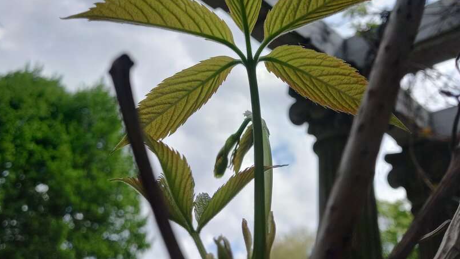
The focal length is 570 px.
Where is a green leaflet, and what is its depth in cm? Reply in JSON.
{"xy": [159, 11], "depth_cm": 23.6}
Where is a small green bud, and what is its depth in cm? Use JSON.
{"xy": [225, 155], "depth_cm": 25.4}
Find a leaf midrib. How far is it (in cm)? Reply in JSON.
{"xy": [164, 27], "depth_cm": 23.9}
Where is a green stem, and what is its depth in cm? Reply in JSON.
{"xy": [202, 250], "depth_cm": 22.0}
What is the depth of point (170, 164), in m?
0.231
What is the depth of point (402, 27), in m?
0.171
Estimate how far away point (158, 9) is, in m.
0.236
